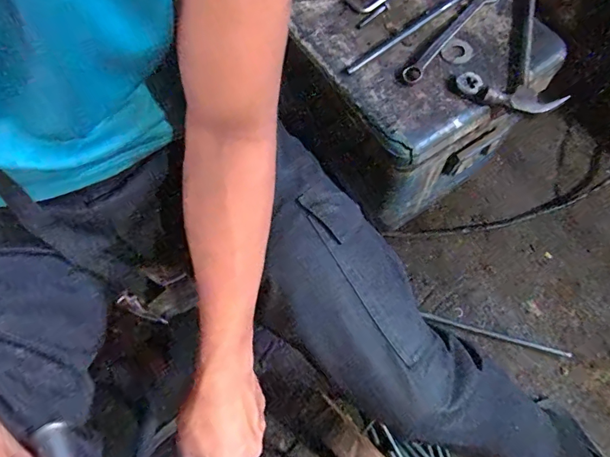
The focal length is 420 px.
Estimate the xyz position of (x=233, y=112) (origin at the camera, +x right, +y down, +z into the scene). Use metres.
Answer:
(-0.052, -0.091, 0.320)

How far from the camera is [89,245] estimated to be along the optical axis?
43.2 centimetres

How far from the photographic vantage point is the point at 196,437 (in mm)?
417

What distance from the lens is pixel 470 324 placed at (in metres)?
0.813

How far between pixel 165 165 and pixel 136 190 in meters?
0.038

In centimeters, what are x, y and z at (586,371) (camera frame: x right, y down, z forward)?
(53.7, 26.6, 78.3)

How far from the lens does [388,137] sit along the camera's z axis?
0.528 meters

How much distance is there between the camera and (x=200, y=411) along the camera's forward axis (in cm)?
41.0

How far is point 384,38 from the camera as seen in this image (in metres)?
0.586

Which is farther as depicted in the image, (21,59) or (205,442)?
(205,442)

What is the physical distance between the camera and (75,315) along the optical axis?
1.484 feet

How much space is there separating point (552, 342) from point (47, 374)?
790mm

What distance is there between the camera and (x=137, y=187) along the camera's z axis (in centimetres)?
41.0

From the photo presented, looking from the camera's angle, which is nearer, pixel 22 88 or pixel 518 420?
pixel 22 88

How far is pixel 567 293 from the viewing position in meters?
0.819

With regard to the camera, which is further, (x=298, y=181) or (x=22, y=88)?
(x=298, y=181)

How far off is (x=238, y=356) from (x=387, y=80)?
1.299ft

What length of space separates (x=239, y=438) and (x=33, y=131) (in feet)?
1.038

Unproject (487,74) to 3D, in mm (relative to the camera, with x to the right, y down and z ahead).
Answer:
(254, -216, 540)

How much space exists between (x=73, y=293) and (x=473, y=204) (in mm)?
734

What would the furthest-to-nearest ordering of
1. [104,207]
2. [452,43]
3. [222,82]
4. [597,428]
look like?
[597,428], [452,43], [104,207], [222,82]

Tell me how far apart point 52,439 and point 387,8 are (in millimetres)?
649

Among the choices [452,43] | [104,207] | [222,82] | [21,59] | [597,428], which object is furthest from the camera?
[597,428]
